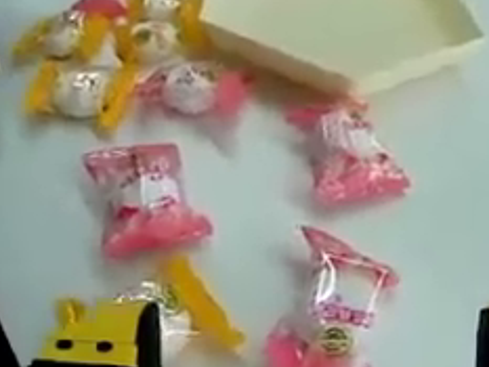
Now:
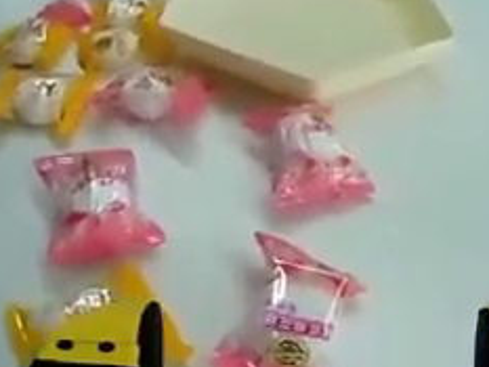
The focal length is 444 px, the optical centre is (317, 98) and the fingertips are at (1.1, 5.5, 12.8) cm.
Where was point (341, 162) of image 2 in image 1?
[379, 159]
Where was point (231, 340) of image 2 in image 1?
[282, 327]
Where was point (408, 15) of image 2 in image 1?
[437, 13]
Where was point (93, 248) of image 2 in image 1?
[144, 242]
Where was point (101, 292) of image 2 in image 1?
[150, 286]
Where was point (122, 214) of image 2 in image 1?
[173, 209]
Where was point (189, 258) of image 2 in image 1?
[237, 251]
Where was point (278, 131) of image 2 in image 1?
[319, 128]
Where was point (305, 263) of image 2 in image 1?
[350, 256]
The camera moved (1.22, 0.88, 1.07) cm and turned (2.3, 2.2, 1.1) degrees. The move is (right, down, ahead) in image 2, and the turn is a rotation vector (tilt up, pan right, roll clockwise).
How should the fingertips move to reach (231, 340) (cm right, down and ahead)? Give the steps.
Match in image 1: (282, 327)
Lens distortion: too large to triangulate
Depth ~ 13.6 cm
Right of the camera ~ -3.0 cm
Down from the camera ~ 8.5 cm
Offset = (right, down, depth) - fingertips = (-3.0, 8.5, 13.6) - (1.1, 5.5, 12.8) = (-4.1, 3.0, 0.8) cm
Between the fingers? no
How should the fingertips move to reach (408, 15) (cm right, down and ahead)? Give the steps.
Match in image 1: (437, 13)
Lens distortion: too large to triangulate
Depth ~ 34.6 cm
Right of the camera ~ 7.3 cm
Down from the camera ~ -6.6 cm
Offset = (right, down, depth) - fingertips = (7.3, -6.6, 34.6) - (1.1, 5.5, 12.8) = (6.2, -12.1, 21.8) cm
Between the fingers? no
